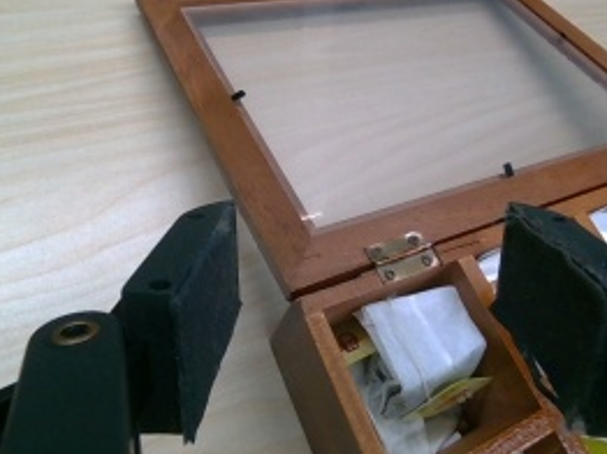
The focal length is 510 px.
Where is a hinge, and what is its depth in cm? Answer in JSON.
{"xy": [401, 255], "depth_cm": 17.7}
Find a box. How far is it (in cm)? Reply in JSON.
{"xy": [408, 103], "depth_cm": 29.2}
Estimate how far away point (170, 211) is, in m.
0.22
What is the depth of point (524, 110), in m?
0.32
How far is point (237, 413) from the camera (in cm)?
18.5
